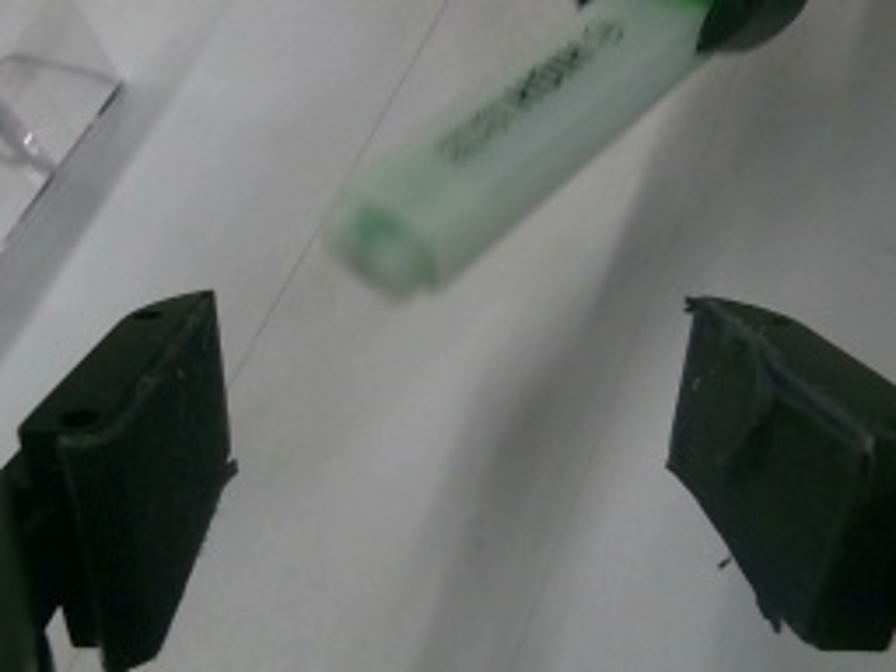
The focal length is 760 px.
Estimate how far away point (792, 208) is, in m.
0.189
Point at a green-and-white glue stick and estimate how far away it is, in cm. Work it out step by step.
Position in the image: (442, 197)
Endpoints: (491, 89), (563, 179)
Size in pixels = √((563 - 491)² + (179 - 89)²) = 115 px
Actual size ≈ 2.0 cm
Distance = focal length · actual size / size in pixels = 760 · 2.0 / 115 = 13.2 cm
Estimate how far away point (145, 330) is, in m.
0.099
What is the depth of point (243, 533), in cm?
18.1
